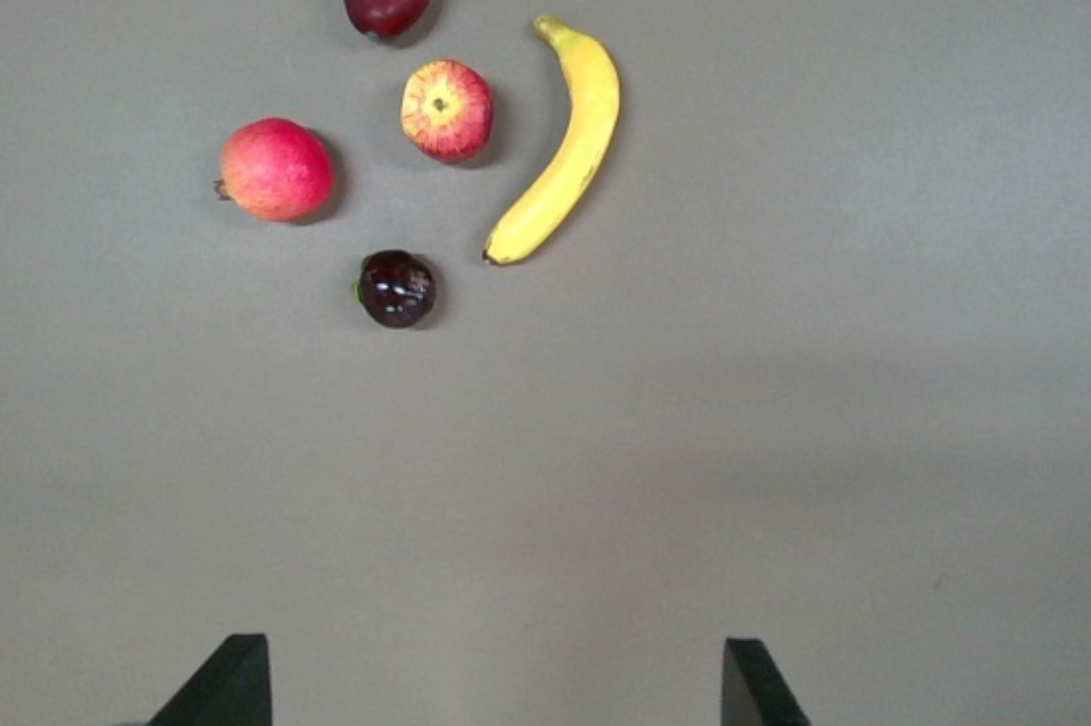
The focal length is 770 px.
width of the fruit group seen at (274, 165) (cm)? Round it.
around 8cm
Say the depth of the long curved yellow banana seen at (544, 205). Measure in cm. Round it.
around 58cm
